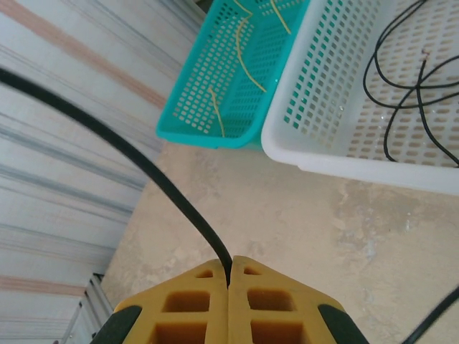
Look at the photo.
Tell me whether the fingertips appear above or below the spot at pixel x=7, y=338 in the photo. Above.
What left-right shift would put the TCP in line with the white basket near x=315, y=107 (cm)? 9.9 centimetres right.
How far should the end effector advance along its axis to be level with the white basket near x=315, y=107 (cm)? 26.1 centimetres.
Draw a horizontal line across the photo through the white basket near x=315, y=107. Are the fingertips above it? No.
